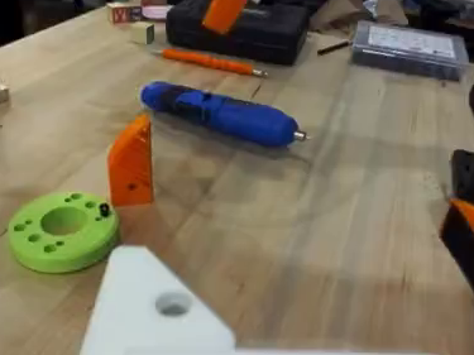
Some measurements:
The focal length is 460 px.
<question>Of the two, the green disc and the blue screwdriver, which one is farther back?</question>
<answer>the blue screwdriver</answer>
<question>will need to grip the green disc, how wide is it
I need it in mm.</question>
<answer>about 89 millimeters</answer>
<question>Width of the blue screwdriver please. I need it in mm.</question>
<answer>about 43 millimeters</answer>
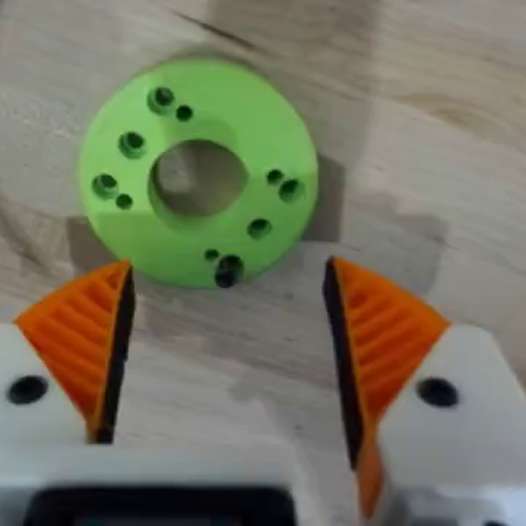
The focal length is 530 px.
<question>will need to grip the bright green holed disc, how wide is it
I need it in mm.</question>
<answer>about 87 millimeters</answer>
